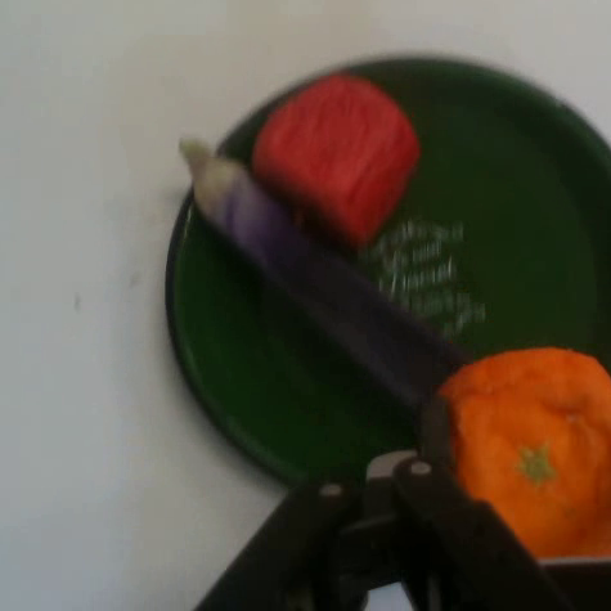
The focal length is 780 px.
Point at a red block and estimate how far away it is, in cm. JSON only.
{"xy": [337, 148], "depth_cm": 33.6}
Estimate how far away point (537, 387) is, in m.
0.172
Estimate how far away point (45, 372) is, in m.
0.378
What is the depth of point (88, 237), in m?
0.395
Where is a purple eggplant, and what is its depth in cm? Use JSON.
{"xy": [404, 354], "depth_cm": 33.2}
